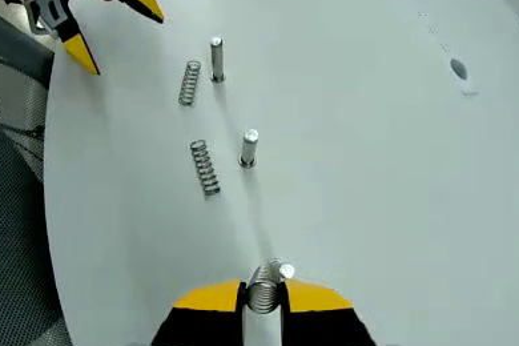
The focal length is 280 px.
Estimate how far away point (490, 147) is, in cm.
31.4
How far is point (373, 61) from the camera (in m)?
0.339
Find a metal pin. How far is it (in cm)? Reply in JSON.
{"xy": [218, 76], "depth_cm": 29.4}
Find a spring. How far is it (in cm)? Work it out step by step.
Position in the image: (200, 153)
Edge pixels: (196, 142), (213, 195)
Span in the image = sqrt((213 - 196)^2 + (195 - 142)^2) = 56 px
Physical span ≈ 5.5 cm
Depth = focal length * physical span / span in the image = 280 * 5.5 / 56 = 27.5 cm
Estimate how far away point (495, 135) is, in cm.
32.4
